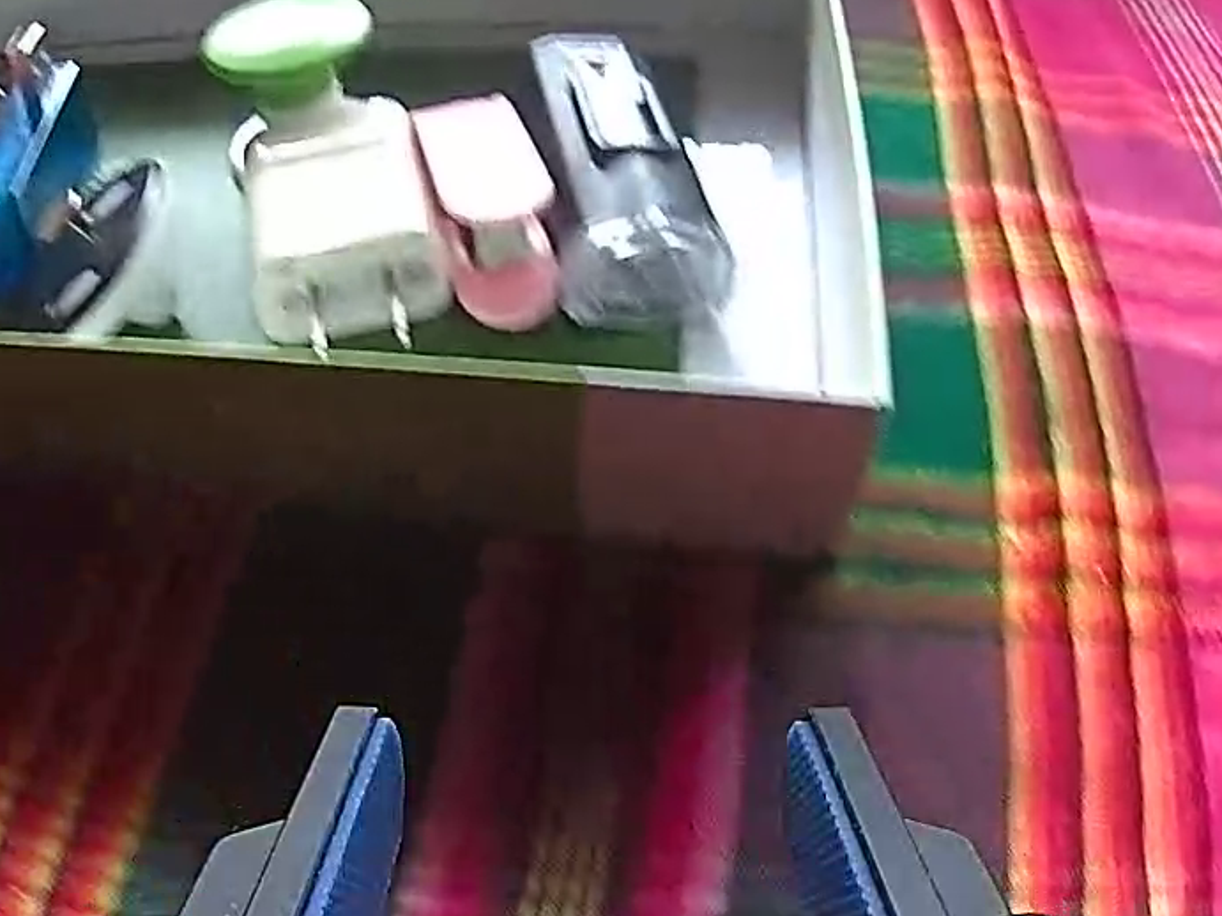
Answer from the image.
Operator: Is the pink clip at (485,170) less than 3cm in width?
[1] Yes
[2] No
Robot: [1] Yes
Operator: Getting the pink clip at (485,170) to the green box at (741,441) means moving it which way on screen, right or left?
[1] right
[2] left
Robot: [1] right
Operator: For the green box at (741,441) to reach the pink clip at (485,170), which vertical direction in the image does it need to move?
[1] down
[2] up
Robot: [2] up
